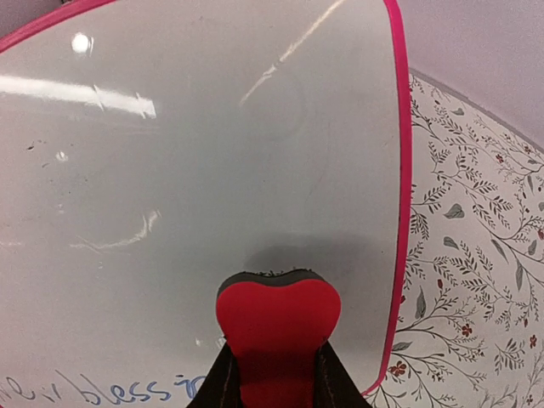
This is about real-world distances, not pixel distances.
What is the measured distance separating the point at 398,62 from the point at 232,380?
124 mm

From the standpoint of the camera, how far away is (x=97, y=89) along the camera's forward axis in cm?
8.1

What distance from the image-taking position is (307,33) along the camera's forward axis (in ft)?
0.291

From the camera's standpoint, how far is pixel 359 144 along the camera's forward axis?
10.9 centimetres

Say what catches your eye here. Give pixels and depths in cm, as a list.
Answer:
- small red eraser (278, 323): 8.0 cm

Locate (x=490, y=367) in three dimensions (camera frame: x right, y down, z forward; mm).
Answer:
(241, 184, 222)

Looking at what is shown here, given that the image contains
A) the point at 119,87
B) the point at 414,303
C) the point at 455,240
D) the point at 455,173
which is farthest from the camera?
the point at 455,173

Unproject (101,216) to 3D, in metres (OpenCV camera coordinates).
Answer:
(-0.066, 0.005, 0.099)

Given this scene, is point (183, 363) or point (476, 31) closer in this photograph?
point (183, 363)

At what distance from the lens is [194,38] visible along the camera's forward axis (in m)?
0.082

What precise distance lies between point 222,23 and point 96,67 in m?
0.045

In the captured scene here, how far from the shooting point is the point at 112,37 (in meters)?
0.075

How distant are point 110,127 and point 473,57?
0.455m

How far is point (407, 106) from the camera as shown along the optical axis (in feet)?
0.346

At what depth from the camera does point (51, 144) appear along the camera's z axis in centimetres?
8.4

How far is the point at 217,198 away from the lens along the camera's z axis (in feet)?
0.347

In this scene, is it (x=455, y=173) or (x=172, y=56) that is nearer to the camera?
(x=172, y=56)
